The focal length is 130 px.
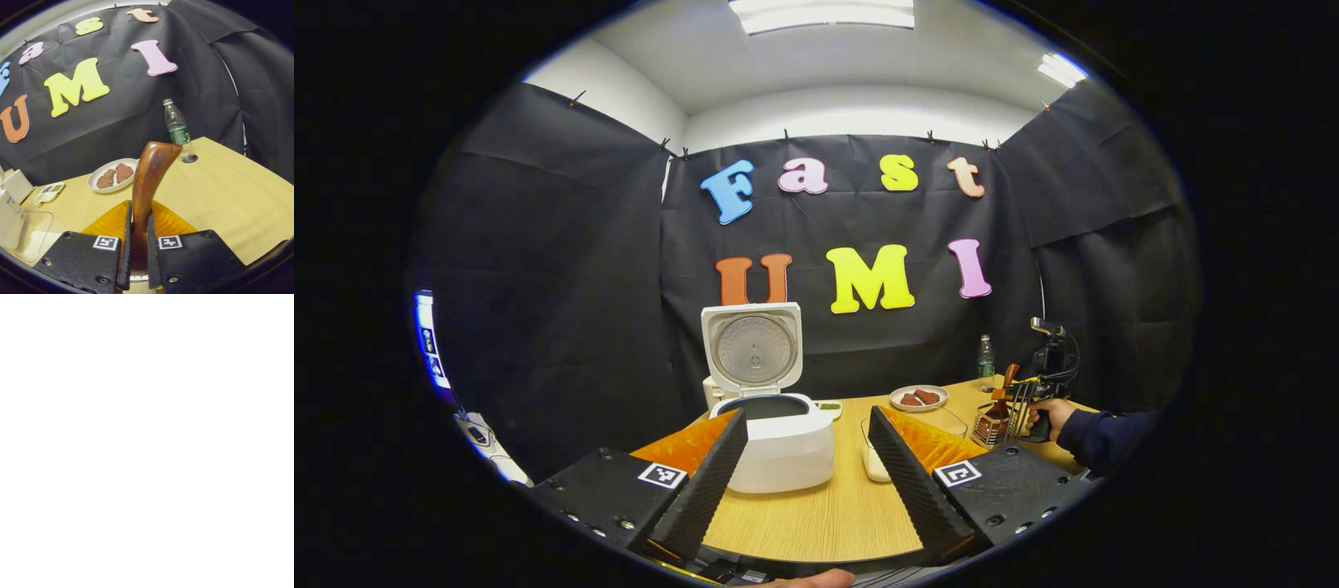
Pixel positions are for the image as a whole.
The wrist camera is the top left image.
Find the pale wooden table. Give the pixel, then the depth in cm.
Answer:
[234, 196], 20.3 cm

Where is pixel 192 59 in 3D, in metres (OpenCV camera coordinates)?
(0.272, -0.564, 0.551)

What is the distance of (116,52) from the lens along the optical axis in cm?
52.2

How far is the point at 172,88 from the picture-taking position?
23.35 inches

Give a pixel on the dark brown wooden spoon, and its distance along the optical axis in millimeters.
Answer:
(147, 179), 88 millimeters

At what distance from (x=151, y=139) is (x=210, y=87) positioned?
0.481 meters

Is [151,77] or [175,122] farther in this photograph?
[151,77]

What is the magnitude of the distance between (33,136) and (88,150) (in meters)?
0.376

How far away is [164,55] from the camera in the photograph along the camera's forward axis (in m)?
0.528

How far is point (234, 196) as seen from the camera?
202 mm

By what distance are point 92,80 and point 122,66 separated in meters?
0.176

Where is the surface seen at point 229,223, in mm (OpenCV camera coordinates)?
(143, 143, 150)

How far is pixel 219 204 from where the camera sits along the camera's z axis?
0.662 ft

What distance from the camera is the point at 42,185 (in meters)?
0.591

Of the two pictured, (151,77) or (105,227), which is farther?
(151,77)

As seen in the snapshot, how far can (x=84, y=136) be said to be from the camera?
60.6 centimetres

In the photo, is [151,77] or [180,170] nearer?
[180,170]

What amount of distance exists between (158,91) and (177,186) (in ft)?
1.670

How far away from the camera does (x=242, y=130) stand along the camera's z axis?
689 millimetres
